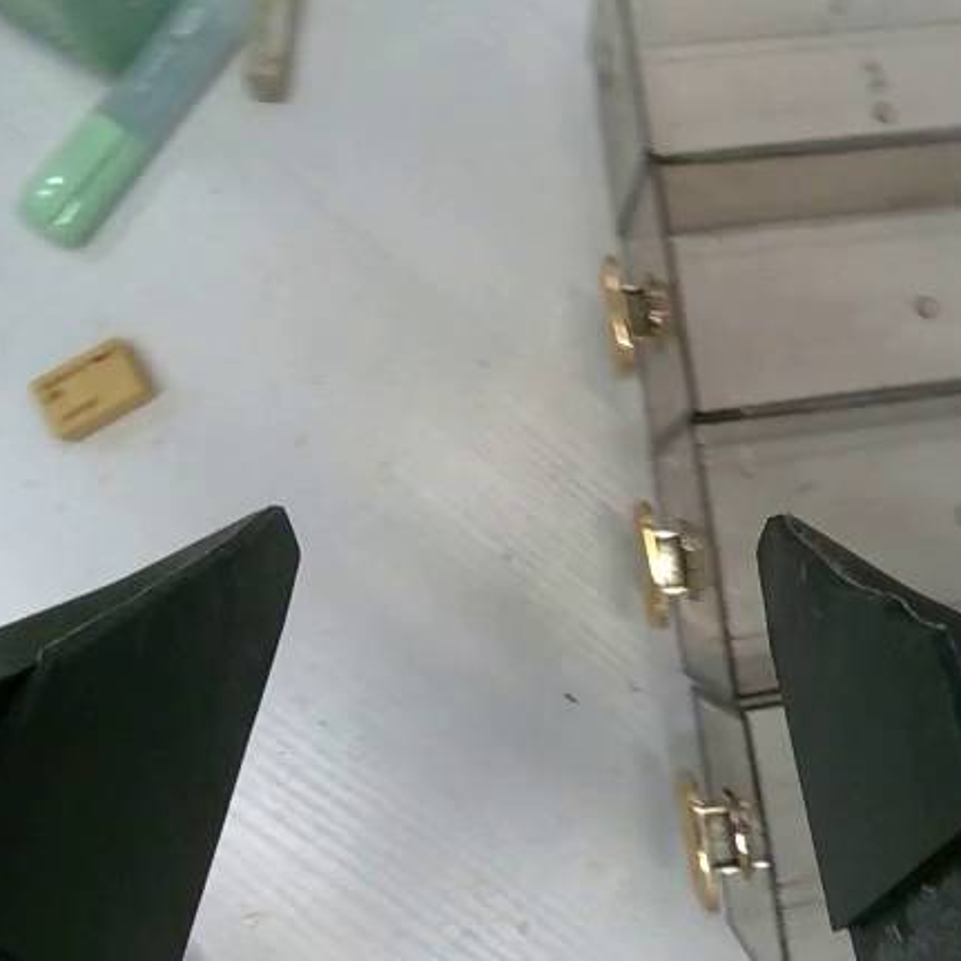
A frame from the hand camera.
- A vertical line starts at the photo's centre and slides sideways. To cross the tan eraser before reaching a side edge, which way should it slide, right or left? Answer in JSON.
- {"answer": "left"}
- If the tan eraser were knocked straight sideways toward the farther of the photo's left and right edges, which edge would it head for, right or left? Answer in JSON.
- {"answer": "right"}
